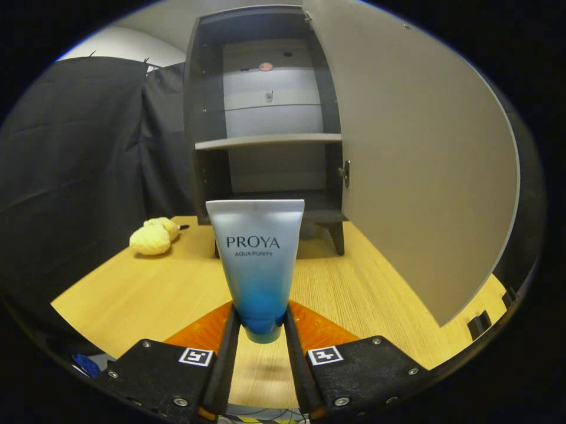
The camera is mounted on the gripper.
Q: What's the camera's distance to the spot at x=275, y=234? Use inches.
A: 3.4
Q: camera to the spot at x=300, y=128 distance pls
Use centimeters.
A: 58.9
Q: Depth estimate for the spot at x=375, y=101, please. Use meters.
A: 0.209
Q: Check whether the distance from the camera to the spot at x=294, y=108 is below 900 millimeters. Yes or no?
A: Yes
